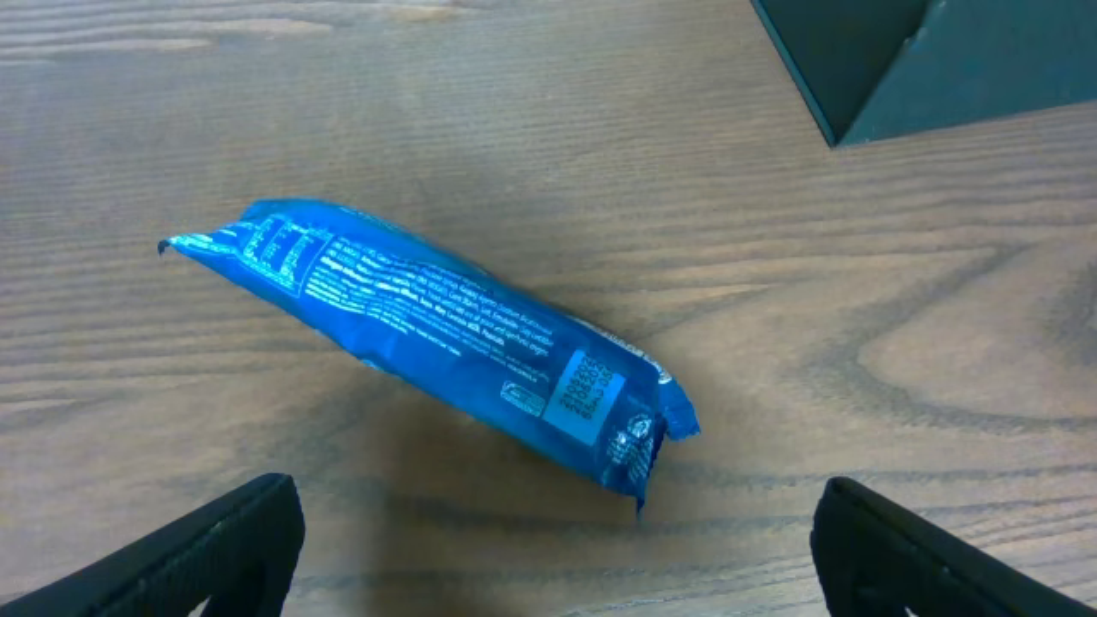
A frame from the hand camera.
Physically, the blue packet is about 15.4 centimetres in length.
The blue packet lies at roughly 16.5 centimetres from the camera.
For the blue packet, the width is 4.3 centimetres.
